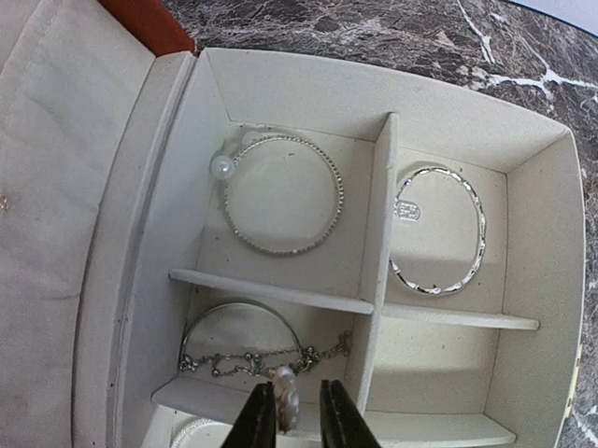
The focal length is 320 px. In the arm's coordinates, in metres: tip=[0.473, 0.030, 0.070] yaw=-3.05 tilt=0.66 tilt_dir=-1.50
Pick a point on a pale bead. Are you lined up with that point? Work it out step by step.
Pale bead: pixel (220, 165)
Spot straight below the gripper: (299, 395)
Error right in the image ~ -0.034 m
Error up in the image ~ 0.092 m
Image right, in the arm's axes = (cos(yaw), sin(yaw)) = (cos(-3.05), sin(-3.05)) = (-0.996, -0.091)
Image up, in the arm's axes = (-sin(yaw), cos(yaw)) = (0.091, -0.996)
Move = error right * image right + error up * image up = -0.034 * (-0.996, -0.091) + 0.092 * (0.091, -0.996) = (0.042, -0.089) m
Target = tip + move = (0.473, 0.030) + (0.042, -0.089) = (0.515, -0.059) m
Length of the move = sqrt(0.042**2 + (-0.089)**2) = 0.098 m
Lined up (within 0.02 m)? 0.098 >= 0.02, so no
